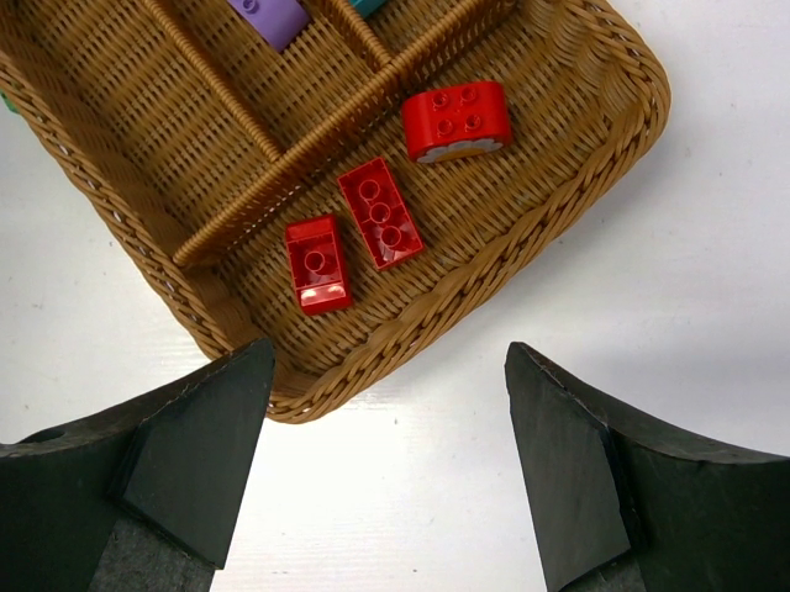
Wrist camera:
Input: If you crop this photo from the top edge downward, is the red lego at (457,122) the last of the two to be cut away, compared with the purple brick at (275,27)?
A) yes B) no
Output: A
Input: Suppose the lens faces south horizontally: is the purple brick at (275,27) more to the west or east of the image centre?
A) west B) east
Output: B
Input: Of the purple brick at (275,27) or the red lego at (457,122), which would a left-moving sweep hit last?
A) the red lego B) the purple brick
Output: B
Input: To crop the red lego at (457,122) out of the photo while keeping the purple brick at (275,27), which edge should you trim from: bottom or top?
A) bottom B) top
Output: A
